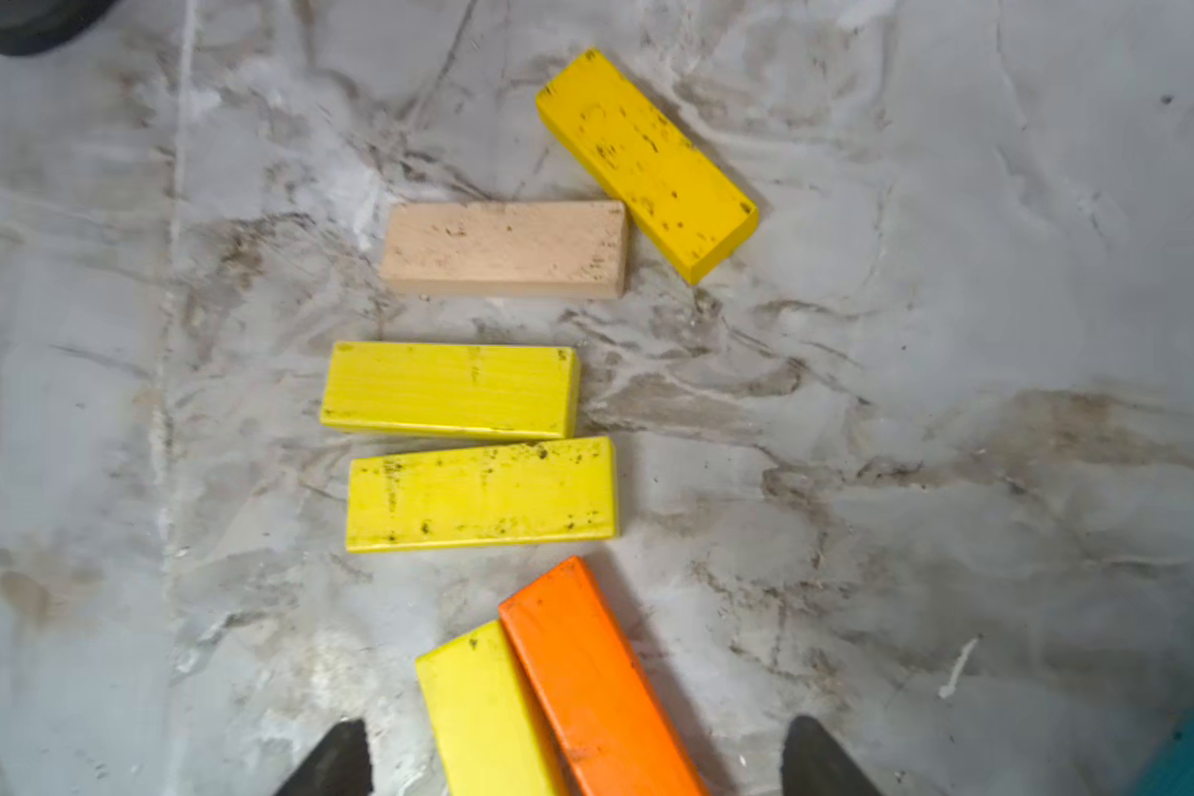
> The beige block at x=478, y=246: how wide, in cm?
3.2 centimeters.
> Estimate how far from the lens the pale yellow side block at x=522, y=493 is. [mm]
204 millimeters.
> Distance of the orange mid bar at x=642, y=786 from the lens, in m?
0.178 meters.
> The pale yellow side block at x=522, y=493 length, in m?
0.090 meters.
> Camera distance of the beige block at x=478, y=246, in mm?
230 millimeters.
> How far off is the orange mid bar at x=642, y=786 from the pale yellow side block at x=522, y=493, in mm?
85 millimeters.
